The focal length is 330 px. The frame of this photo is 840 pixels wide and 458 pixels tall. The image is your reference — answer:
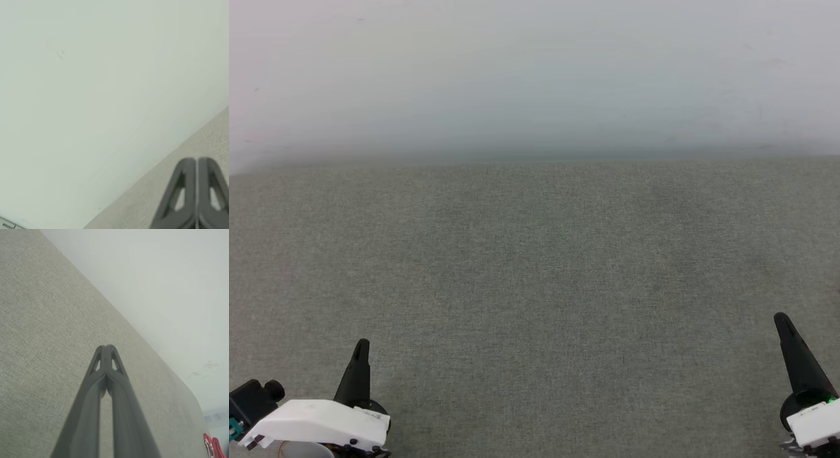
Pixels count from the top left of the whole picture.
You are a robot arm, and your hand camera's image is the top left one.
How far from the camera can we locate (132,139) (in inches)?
31.49

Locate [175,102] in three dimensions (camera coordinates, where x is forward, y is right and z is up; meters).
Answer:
(0.711, 0.130, 0.028)

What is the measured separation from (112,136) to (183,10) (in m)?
0.34

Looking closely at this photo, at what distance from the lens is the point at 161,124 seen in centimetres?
75.3

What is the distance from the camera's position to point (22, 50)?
75.9cm

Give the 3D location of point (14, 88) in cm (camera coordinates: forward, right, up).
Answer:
(81.9, -21.9, 5.7)

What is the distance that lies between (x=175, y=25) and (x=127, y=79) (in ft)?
0.51

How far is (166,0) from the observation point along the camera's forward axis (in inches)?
23.88

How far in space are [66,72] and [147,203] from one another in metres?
0.37

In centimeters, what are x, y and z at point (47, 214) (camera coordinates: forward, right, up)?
(106.5, -20.5, -30.9)

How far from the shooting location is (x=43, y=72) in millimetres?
772

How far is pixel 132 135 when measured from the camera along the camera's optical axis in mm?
793

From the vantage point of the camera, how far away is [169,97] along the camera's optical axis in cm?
70.8

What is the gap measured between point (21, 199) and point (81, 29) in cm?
59.3

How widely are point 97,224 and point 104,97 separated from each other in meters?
0.27

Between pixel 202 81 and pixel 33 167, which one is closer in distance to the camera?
pixel 202 81

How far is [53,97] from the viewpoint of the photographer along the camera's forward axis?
80.1cm

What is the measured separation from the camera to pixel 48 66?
760 mm

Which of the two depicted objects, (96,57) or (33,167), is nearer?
(96,57)

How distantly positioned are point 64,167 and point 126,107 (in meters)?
0.27
